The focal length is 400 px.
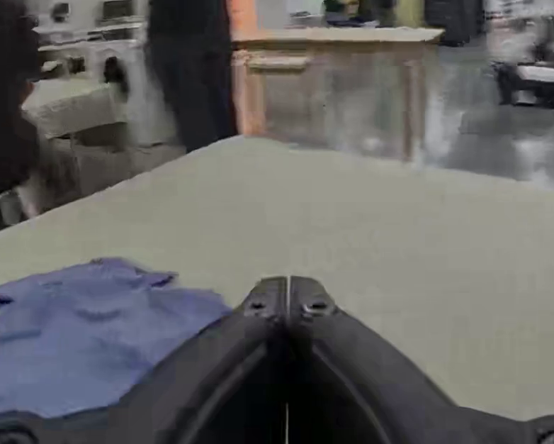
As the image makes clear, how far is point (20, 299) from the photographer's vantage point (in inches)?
22.17

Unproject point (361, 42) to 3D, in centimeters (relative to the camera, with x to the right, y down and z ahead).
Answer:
(38.2, -78.3, 163.0)

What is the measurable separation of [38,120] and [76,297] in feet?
4.155

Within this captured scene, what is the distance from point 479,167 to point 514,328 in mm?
1900

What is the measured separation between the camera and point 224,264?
2.335 ft

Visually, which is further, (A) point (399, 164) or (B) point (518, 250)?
(A) point (399, 164)

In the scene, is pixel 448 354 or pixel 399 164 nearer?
pixel 448 354

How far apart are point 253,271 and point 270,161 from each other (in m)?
0.525

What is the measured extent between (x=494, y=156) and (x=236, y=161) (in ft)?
6.056

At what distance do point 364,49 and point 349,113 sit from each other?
1692mm

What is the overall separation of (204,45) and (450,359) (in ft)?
4.473

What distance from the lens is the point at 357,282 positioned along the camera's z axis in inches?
25.50

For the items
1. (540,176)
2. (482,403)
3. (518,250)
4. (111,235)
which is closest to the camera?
(482,403)

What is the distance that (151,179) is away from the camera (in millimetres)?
1069

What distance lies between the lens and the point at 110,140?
2017mm

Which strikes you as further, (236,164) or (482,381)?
(236,164)

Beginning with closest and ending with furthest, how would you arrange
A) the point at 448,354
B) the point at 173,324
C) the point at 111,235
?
1. the point at 448,354
2. the point at 173,324
3. the point at 111,235

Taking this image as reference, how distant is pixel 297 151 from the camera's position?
46.95 inches

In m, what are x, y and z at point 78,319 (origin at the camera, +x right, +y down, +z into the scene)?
(-0.287, 0.158, 0.551)

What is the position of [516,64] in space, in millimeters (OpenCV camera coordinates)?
(2158, -1286, 2960)

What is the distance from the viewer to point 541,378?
0.422 meters

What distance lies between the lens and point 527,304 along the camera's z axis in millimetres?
541

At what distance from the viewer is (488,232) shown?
2.395ft
